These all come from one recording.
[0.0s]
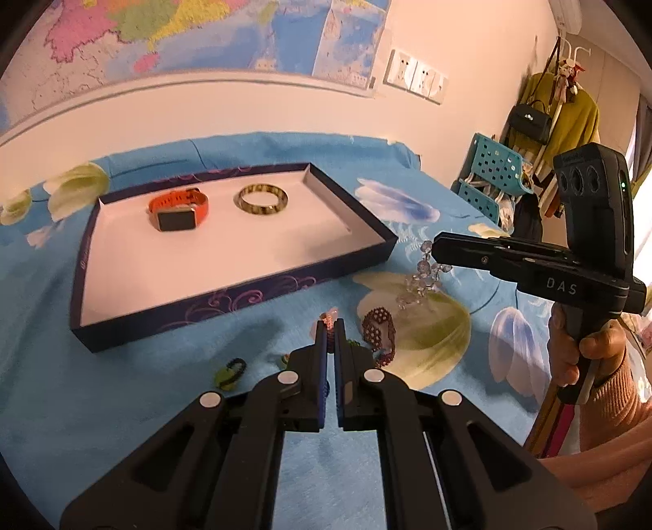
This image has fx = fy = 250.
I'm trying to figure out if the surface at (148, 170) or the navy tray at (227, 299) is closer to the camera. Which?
Of the surface at (148, 170) and the navy tray at (227, 299), nearest the camera position is the navy tray at (227, 299).
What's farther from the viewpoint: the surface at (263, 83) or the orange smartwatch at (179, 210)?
In terms of distance to the camera, between the surface at (263, 83) and the orange smartwatch at (179, 210) the larger belongs to the surface at (263, 83).
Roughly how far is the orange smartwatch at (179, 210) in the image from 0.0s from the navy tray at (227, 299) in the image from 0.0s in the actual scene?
The estimated distance from the navy tray at (227, 299) in the image from 0.0s to the orange smartwatch at (179, 210) in the image from 0.0s is 0.118 m.
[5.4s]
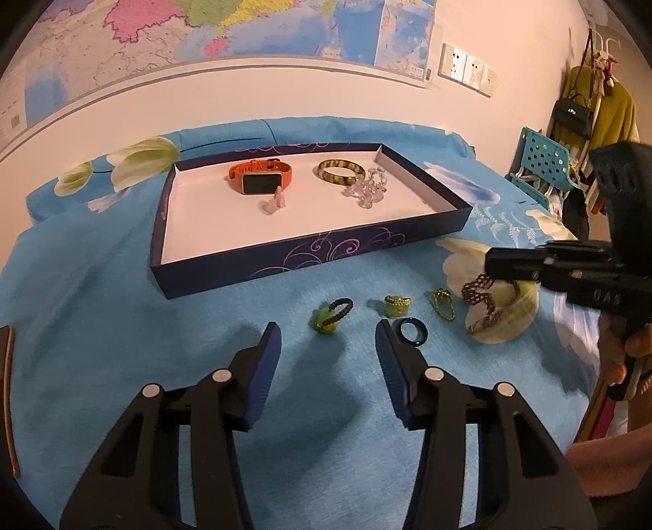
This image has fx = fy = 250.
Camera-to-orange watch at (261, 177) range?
Seen from the camera, the orange watch at (261, 177) lies at a depth of 0.242 m.
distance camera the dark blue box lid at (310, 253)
Seen from the camera, the dark blue box lid at (310, 253) lies at a depth of 0.178 m.
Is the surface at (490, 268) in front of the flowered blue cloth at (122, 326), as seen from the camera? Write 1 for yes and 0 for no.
0
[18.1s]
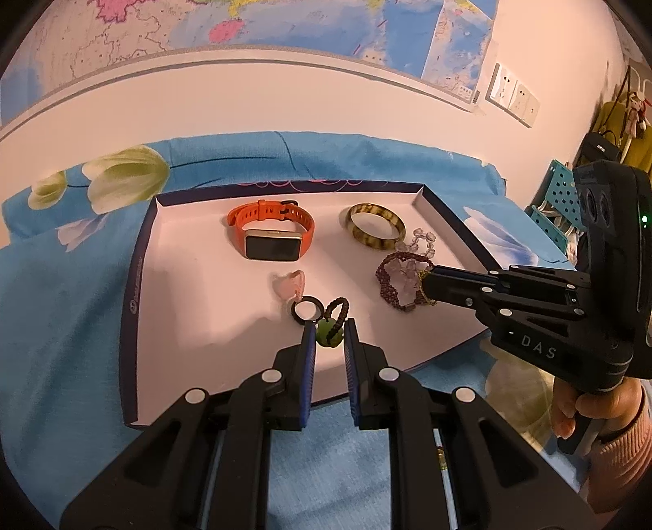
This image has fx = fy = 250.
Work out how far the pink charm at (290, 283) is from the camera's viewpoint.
The pink charm at (290, 283) appears at a camera distance of 0.171 m.
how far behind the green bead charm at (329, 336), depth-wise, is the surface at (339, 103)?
In this image, the surface at (339, 103) is behind the green bead charm at (329, 336) by roughly 0.160 m.
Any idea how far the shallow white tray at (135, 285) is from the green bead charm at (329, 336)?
The direct distance between the shallow white tray at (135, 285) and the green bead charm at (329, 336) works out to 0.125 m.
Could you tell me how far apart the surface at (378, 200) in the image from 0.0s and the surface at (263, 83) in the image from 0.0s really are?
The surface at (263, 83) in the image from 0.0s lies at a distance from the surface at (378, 200) in the image from 0.0s of about 0.269 m.
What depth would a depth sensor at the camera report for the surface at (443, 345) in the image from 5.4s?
The camera is separated from the surface at (443, 345) in the image from 5.4s by 0.152 m.
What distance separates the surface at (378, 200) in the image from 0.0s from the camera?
The scene depth at the surface at (378, 200) in the image from 0.0s is 0.369 m.
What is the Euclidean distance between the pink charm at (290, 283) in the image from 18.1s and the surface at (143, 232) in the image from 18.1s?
The estimated distance from the surface at (143, 232) in the image from 18.1s to the pink charm at (290, 283) in the image from 18.1s is 0.121 m.
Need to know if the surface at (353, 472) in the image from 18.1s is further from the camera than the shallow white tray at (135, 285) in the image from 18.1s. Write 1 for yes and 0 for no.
0
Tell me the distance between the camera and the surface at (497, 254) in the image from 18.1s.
The surface at (497, 254) in the image from 18.1s has a depth from the camera of 0.272 m.
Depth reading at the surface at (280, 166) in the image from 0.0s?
The depth of the surface at (280, 166) in the image from 0.0s is 0.322 m.
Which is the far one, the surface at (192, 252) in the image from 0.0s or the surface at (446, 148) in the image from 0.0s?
Comparing how far the surface at (192, 252) in the image from 0.0s and the surface at (446, 148) in the image from 0.0s are from the camera, the farther is the surface at (446, 148) in the image from 0.0s.
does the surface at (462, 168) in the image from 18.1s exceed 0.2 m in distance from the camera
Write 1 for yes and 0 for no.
1
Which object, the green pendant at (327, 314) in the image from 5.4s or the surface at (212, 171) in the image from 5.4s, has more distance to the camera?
Of the green pendant at (327, 314) in the image from 5.4s and the surface at (212, 171) in the image from 5.4s, the one farther from the camera is the surface at (212, 171) in the image from 5.4s.
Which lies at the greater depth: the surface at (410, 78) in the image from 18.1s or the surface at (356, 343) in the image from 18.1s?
When the surface at (410, 78) in the image from 18.1s and the surface at (356, 343) in the image from 18.1s are compared by camera distance, the farther is the surface at (410, 78) in the image from 18.1s.
